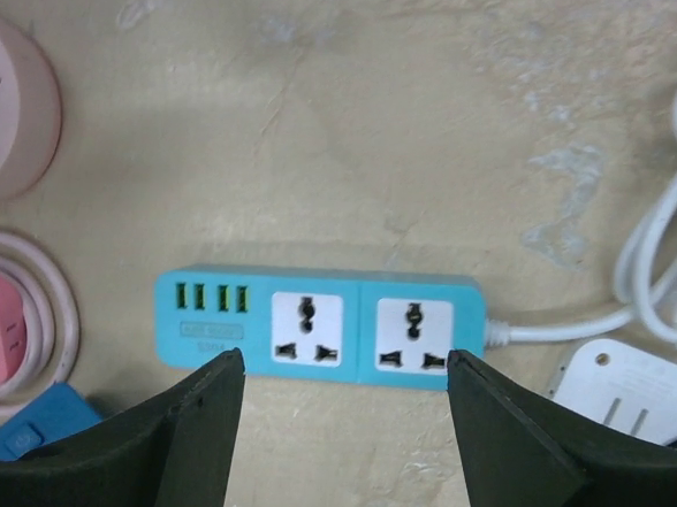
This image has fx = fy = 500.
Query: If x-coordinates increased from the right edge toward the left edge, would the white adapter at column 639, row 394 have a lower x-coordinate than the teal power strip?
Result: Yes
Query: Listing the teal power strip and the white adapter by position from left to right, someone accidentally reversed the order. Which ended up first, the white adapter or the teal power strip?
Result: The white adapter
